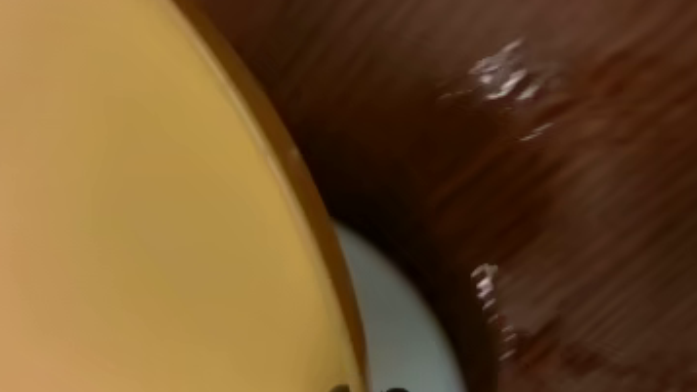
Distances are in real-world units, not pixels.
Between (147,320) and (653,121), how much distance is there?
0.712ft

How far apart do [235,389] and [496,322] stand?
0.192m

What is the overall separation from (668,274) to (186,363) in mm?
215

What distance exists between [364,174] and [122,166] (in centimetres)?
19.2

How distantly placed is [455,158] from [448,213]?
0.96 inches

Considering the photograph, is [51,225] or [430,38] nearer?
[51,225]

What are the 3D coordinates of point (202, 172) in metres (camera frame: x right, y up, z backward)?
(-0.023, 0.004, -0.100)

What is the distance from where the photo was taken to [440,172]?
0.279 meters

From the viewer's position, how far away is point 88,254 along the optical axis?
0.110 metres

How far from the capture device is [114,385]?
4.53 inches

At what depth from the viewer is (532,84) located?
0.264 metres

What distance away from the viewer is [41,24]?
10.1cm

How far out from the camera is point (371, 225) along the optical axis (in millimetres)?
291

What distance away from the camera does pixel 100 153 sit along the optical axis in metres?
0.104

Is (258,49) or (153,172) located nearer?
(153,172)

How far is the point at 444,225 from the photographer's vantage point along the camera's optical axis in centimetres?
28.1

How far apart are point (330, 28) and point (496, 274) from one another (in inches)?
5.24

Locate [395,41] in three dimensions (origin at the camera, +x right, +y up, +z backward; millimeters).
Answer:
(21, 69, -280)

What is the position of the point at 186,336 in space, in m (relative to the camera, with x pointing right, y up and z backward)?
(-0.027, -0.024, -0.108)

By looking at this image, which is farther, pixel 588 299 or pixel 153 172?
pixel 588 299

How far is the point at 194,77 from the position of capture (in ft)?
0.313
